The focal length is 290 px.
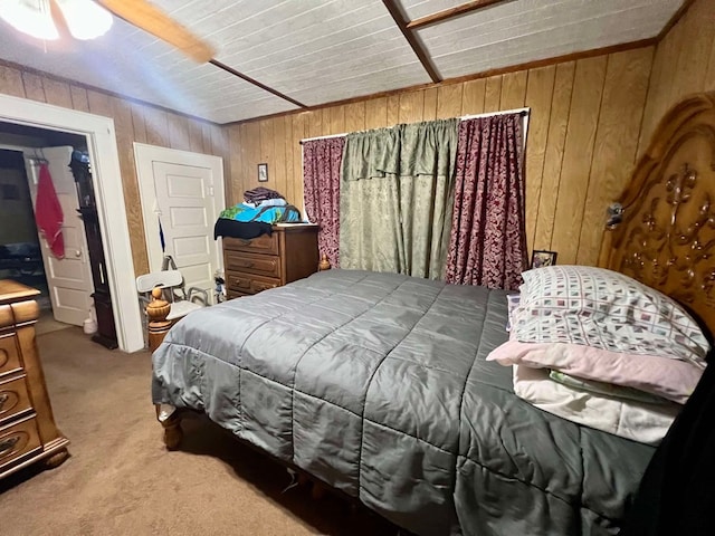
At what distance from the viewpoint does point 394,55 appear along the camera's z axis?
187 cm

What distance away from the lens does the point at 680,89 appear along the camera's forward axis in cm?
141

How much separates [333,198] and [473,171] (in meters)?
1.28

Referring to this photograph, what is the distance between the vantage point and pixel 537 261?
2.16m

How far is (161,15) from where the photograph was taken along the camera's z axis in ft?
4.02

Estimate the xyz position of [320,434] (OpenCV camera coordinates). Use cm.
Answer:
(-13, 59, 103)

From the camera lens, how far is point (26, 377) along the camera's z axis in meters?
1.38

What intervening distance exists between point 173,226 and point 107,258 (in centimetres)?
64

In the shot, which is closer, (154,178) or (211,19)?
(211,19)

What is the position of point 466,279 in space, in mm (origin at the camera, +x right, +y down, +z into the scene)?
(851, 92, 2285)

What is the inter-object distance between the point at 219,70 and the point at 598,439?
9.08 feet

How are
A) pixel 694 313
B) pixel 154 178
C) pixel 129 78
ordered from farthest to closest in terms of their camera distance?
pixel 154 178 > pixel 129 78 > pixel 694 313

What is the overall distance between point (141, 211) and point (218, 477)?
245cm

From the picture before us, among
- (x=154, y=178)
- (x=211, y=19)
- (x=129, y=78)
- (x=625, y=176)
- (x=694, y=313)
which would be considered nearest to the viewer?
(x=694, y=313)

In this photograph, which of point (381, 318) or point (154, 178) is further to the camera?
point (154, 178)

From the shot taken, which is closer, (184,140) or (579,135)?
(579,135)

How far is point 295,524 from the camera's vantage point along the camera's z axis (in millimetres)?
1236

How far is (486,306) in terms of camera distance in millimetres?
1651

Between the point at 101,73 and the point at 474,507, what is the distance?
329 cm

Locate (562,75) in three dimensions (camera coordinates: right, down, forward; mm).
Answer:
(1355, -1274, 1934)

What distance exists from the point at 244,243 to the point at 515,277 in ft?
7.67

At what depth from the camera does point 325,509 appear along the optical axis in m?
1.30

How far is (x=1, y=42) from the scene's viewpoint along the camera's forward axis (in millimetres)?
1723
